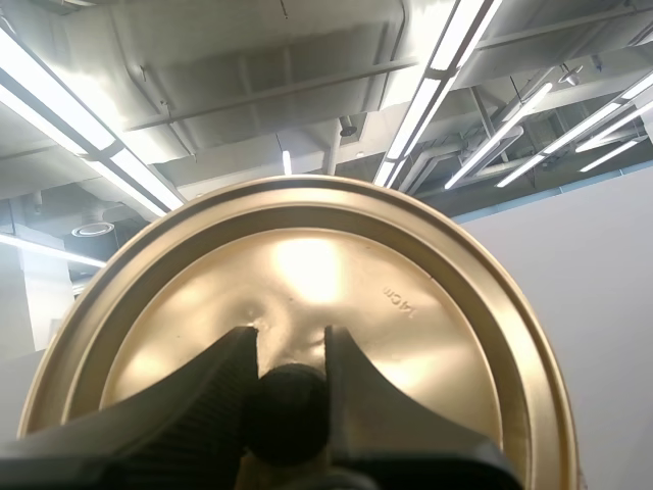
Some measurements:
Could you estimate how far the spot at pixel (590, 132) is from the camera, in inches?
200.2 in
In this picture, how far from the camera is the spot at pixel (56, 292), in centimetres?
426.6 cm
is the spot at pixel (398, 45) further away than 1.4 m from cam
yep
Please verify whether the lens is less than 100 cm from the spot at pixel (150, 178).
nope
